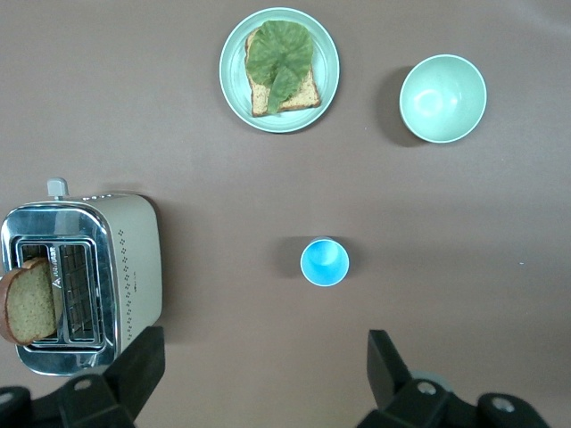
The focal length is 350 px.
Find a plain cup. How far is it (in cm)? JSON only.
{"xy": [324, 262], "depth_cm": 62.0}
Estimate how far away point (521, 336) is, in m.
0.65
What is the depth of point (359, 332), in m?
0.65
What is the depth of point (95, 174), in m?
0.62
